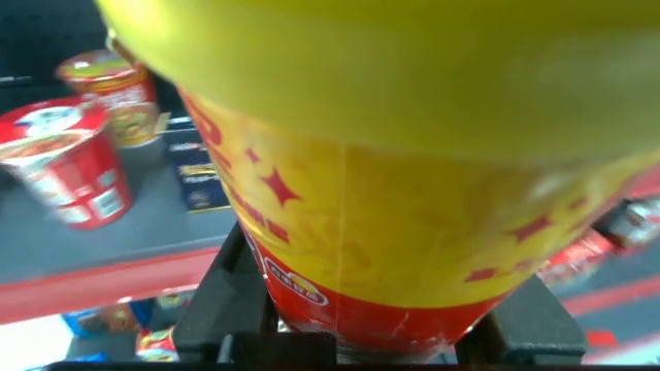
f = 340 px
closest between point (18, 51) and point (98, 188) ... Point (98, 188)
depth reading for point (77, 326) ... 644mm
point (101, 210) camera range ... 336mm
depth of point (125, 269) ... 326mm
